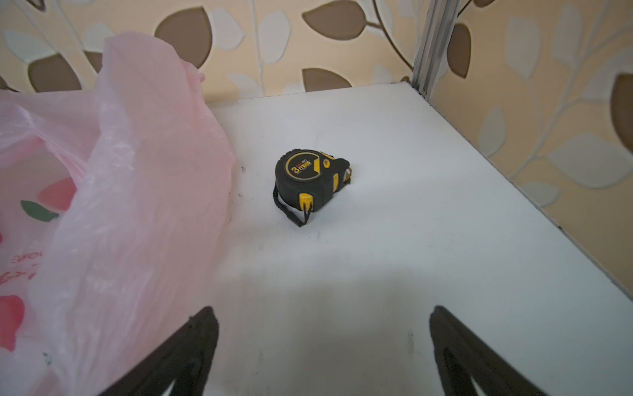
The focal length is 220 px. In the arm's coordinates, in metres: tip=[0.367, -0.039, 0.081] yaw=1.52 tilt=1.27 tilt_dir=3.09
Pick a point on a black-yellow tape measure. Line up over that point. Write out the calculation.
Black-yellow tape measure: pixel (309, 179)
Spot straight below the gripper: (322, 360)
Offset right in the image: about -0.011 m
Offset up in the image: about 0.124 m
Image right, in the arm's axes = (cos(yaw), sin(yaw)) = (cos(1.52), sin(1.52)) = (0.051, 0.999)
Image up, in the arm's axes = (-sin(yaw), cos(yaw)) = (-0.999, 0.051)
Move = offset right * image right + offset up * image up = -0.011 * (0.051, 0.999) + 0.124 * (-0.999, 0.051) = (-0.124, -0.005) m
Target = tip + move = (0.367, -0.039) + (-0.124, -0.005) = (0.243, -0.044) m
Length of the move = sqrt((-0.124)^2 + (-0.005)^2) = 0.124 m
Lined up before the move (within 0.02 m)? 0.124 >= 0.02, so no
